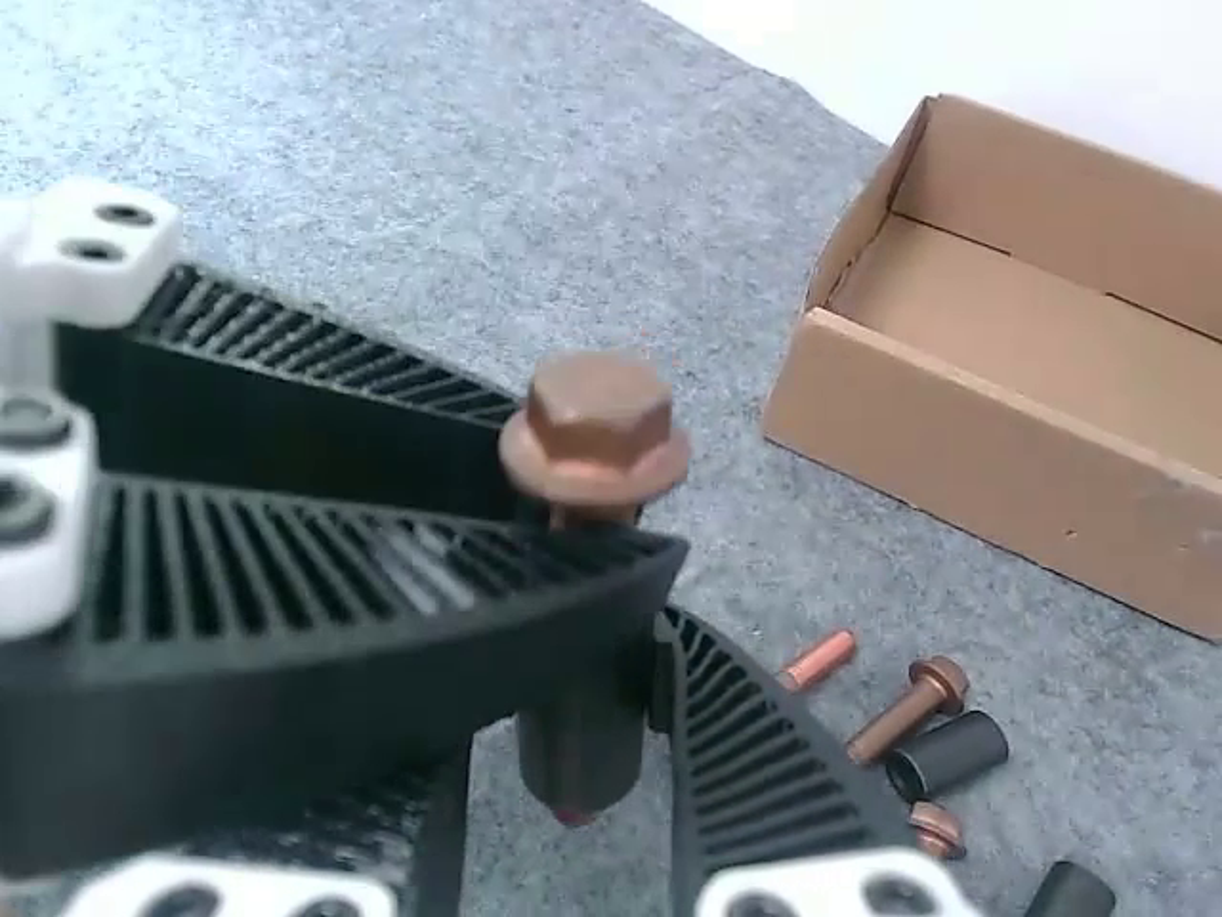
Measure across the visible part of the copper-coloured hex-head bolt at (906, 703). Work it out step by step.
True size ≈ 4.1 cm
Opposite edges: (858, 732), (963, 671)
Size in the image = √((963 - 858)² + (732 - 671)²) = 121 px
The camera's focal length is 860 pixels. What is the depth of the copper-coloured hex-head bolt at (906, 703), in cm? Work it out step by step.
Distance = focal length · true size / size in the image = 860 · 4.1 / 121 = 29.1 cm
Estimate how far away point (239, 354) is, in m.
0.101
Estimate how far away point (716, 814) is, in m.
0.086
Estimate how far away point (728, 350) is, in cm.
37.8
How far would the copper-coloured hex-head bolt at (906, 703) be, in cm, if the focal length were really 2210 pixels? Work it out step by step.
Distance = focal length · true size / size in the image = 2210 · 4.1 / 121 = 74.9 cm
